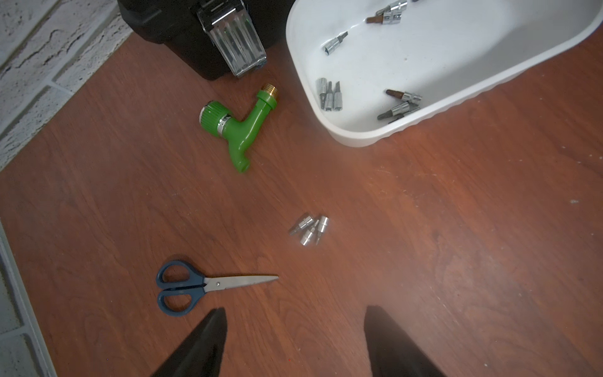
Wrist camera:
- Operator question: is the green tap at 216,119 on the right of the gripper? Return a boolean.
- false
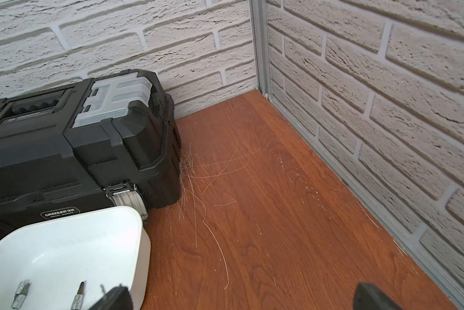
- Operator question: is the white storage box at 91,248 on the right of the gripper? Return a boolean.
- false
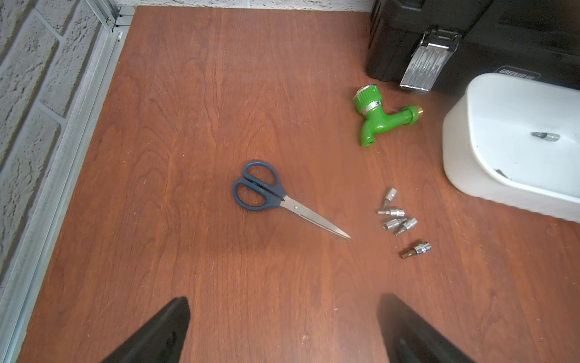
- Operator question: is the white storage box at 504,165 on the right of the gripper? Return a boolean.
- true
